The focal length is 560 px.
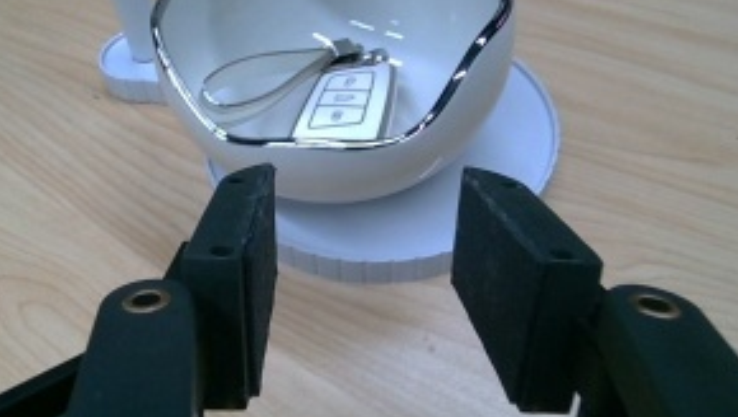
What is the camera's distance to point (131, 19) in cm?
28.2

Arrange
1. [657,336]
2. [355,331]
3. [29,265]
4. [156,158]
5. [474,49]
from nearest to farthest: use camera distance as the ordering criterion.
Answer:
[657,336], [474,49], [355,331], [29,265], [156,158]

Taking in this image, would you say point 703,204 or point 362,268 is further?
point 703,204

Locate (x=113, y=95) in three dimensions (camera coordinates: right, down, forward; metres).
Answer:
(-0.148, -0.065, 0.305)

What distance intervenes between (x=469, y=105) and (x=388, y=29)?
0.09m

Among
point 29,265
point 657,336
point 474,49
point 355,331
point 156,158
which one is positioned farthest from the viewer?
point 156,158

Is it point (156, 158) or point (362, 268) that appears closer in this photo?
point (362, 268)

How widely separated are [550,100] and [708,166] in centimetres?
7.5

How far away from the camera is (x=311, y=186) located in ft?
0.64

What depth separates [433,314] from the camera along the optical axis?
21.8cm

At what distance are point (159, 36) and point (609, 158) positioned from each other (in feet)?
0.68

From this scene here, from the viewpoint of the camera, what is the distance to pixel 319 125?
22.8cm

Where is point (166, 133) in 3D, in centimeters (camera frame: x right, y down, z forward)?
(-10.7, -4.0, 28.4)

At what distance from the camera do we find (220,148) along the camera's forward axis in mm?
188

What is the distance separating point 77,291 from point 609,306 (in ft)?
0.71

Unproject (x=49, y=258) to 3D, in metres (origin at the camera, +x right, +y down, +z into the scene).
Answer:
(-0.143, 0.022, 0.237)

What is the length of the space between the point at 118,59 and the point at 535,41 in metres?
0.24

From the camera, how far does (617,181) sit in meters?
0.26

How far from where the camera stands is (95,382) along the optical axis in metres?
0.06

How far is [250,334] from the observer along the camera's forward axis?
7.8 cm

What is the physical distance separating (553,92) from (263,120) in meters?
0.16

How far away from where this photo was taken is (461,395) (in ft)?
0.65

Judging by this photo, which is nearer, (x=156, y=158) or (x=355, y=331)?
(x=355, y=331)
